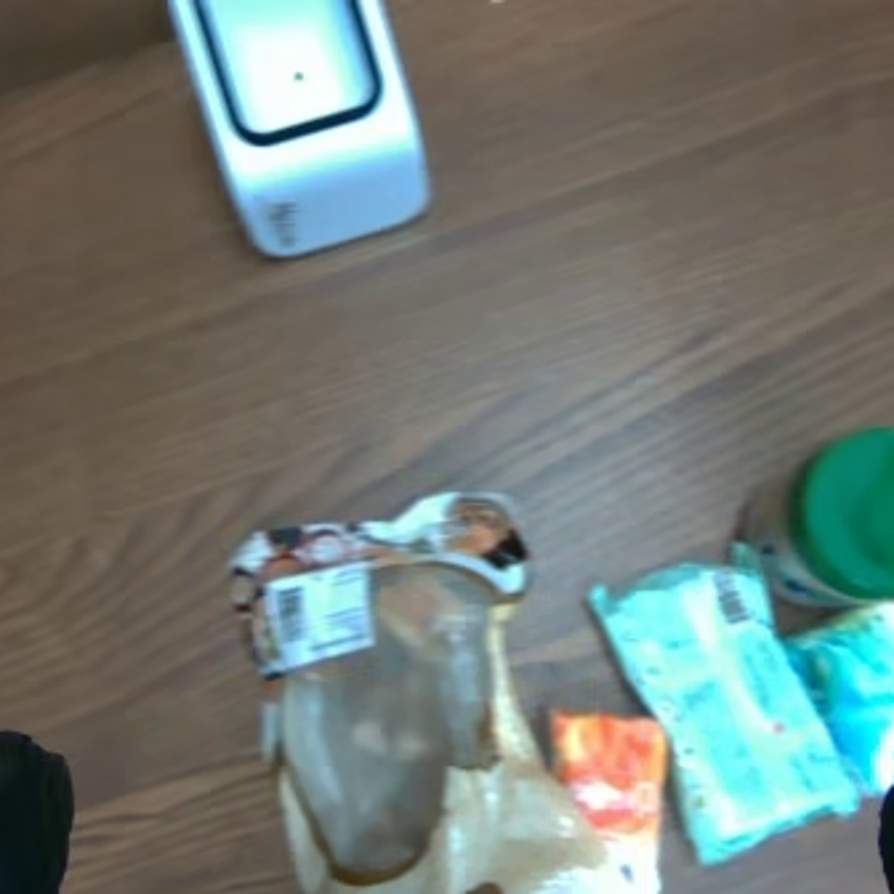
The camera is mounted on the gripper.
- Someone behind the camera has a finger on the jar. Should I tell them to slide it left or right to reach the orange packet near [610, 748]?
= left
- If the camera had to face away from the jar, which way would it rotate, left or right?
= left
